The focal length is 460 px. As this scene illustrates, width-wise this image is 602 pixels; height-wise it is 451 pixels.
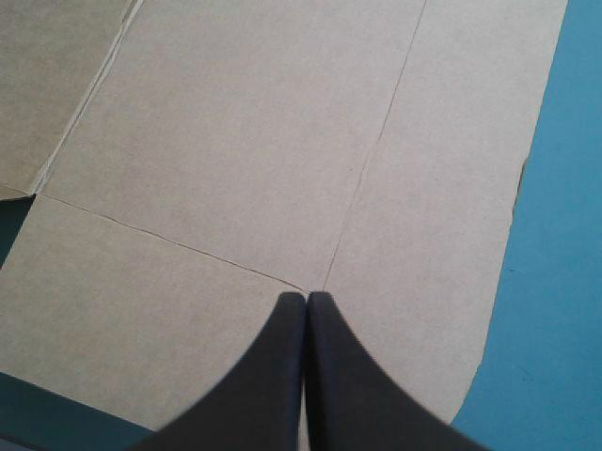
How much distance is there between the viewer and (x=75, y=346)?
0.262 metres

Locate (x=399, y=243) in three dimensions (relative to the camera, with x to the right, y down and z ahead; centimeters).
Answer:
(6.1, 2.5, 28.7)

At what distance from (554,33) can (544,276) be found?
0.564ft

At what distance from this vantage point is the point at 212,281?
0.903 ft

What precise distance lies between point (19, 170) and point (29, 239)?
0.045 m

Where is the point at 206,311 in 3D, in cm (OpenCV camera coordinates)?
(-5.4, 6.3, 27.1)

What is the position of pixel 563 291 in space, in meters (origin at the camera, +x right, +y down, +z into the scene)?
(0.161, 0.054, 0.286)

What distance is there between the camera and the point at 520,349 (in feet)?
0.907

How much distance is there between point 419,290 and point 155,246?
160 millimetres

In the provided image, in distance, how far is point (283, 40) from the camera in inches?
12.53

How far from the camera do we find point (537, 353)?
0.907 feet

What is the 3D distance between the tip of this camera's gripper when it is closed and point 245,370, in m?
0.043

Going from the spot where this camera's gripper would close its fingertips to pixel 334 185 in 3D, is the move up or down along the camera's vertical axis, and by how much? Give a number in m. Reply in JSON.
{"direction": "up", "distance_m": 0.044}

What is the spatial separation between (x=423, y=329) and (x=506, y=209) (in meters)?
0.094

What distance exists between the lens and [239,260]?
11.02 inches

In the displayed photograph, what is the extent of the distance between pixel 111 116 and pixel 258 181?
103 mm

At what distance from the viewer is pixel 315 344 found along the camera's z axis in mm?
92

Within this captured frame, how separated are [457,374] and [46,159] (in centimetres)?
27.9

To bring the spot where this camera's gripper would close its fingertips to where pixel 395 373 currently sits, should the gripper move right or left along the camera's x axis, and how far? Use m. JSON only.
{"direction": "right", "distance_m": 0.053}

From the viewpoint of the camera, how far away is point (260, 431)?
0.206ft

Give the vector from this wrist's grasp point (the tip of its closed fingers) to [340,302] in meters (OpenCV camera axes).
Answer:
(0.022, 0.027, 0.154)

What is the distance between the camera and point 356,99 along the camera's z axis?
0.310 metres
